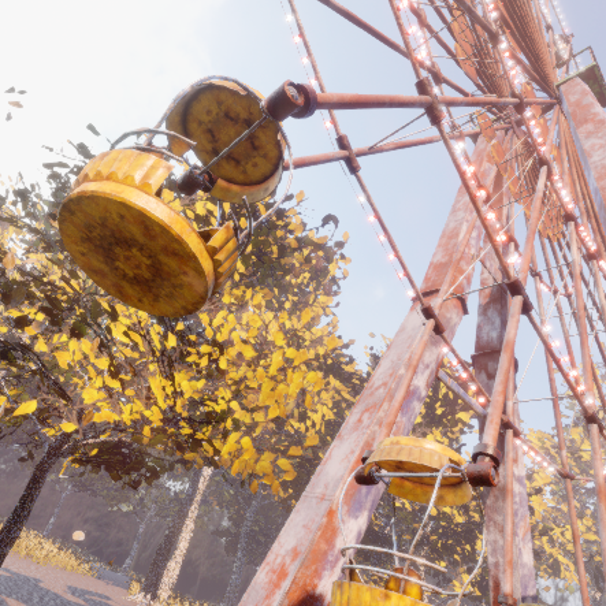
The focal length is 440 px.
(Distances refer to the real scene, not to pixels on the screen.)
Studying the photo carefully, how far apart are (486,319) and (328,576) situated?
12.7 metres

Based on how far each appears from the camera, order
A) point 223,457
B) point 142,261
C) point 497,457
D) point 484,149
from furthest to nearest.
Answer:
point 484,149
point 223,457
point 497,457
point 142,261

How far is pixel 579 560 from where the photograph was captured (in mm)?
13242

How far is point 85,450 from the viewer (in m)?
18.2

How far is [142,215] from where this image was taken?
3.71 metres

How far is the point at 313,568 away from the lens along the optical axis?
8.66 meters

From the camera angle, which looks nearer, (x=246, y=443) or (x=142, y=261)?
(x=142, y=261)

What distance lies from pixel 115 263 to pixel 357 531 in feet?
27.2

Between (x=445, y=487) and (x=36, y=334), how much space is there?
11.8 meters

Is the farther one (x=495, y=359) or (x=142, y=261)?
(x=495, y=359)

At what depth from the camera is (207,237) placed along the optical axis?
177 inches

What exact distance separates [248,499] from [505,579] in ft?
188

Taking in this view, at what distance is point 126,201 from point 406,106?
574 centimetres

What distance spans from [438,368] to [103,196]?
11.9 metres

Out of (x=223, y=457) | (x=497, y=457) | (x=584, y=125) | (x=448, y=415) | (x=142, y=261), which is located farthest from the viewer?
(x=448, y=415)

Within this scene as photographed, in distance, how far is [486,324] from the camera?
1804cm

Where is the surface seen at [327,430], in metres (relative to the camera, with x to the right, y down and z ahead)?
(2.16, 11.57, 39.30)

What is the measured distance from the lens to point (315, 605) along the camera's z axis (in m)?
8.32

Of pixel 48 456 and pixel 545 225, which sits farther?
pixel 545 225

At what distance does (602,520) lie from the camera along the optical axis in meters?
9.39

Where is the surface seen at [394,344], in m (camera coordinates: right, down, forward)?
(2.86, 1.31, 13.83)

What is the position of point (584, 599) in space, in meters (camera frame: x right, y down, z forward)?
(8.26, 8.74, 12.76)

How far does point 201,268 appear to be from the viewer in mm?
4014
